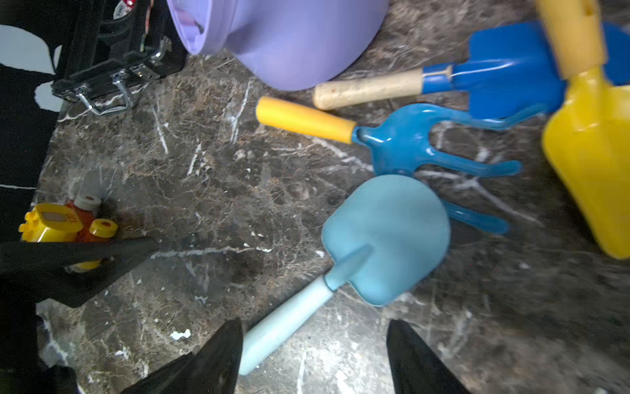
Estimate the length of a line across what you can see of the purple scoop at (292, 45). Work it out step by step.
Physical size ≈ 14.9 cm
Endpoints: (184, 45), (367, 45)
Size in pixels = 367 - 184 = 183 px
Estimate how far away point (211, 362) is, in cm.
6.9
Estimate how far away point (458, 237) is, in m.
0.157
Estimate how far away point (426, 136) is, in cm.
16.9
